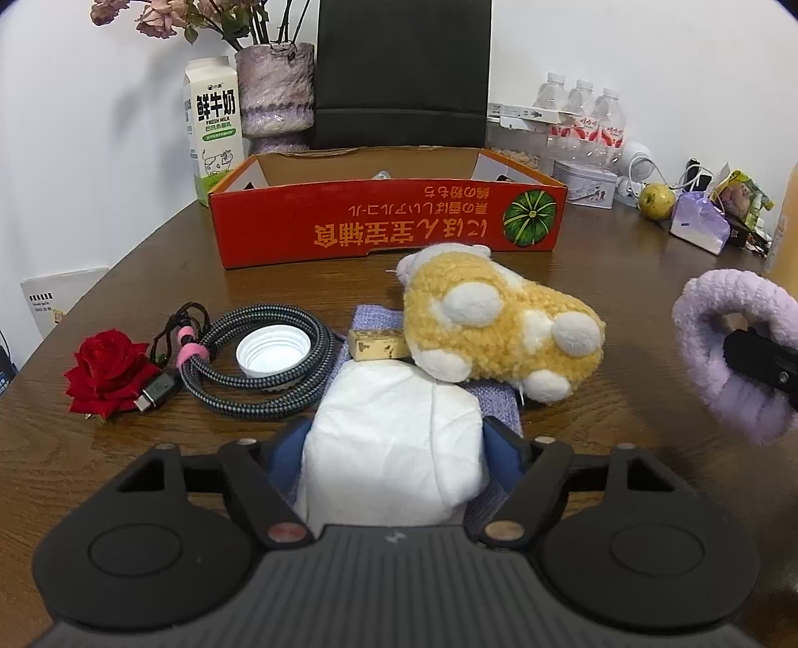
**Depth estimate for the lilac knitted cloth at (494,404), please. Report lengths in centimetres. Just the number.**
17

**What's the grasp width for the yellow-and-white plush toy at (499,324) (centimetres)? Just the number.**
5

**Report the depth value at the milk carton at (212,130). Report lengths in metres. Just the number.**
0.42

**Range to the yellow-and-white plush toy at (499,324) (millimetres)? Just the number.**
154

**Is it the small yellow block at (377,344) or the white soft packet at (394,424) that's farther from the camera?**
small yellow block

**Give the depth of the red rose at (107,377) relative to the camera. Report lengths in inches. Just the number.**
6

